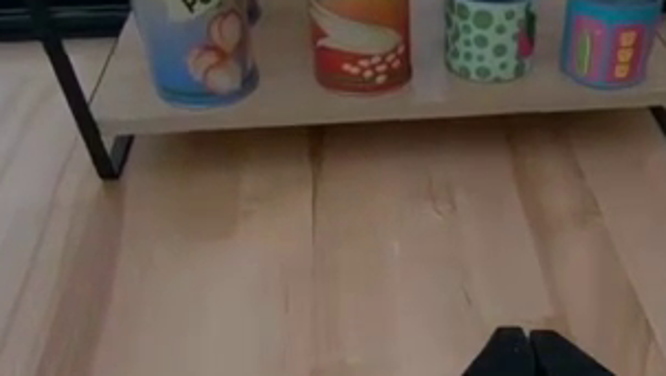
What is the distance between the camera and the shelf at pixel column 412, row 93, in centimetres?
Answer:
48.9 centimetres.
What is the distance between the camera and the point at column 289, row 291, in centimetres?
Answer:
42.3 centimetres.
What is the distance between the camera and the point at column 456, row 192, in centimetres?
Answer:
47.9 centimetres.
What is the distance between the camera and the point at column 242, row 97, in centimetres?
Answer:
49.9 centimetres.
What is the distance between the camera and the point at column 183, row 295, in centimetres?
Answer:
42.9 centimetres.
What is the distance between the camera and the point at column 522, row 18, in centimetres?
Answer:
46.8 centimetres.
